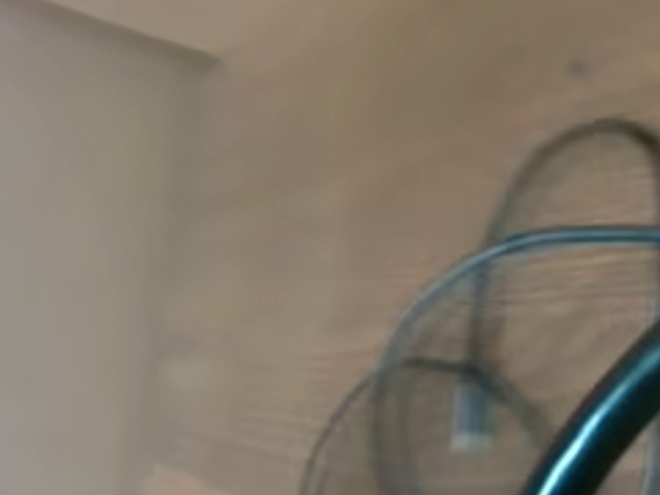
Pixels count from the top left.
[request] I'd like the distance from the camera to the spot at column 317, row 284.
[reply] 57.7 cm
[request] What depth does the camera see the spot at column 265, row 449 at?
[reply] 61.6 cm
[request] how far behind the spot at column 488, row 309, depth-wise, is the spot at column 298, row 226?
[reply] 23.5 cm
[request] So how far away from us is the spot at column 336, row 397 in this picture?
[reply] 52.2 cm
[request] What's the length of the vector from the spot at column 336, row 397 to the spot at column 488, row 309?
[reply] 15.7 cm
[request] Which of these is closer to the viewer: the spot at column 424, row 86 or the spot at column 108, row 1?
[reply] The spot at column 424, row 86
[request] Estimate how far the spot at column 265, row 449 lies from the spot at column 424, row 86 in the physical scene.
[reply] 27.5 cm
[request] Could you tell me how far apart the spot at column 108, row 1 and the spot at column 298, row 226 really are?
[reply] 29.8 cm
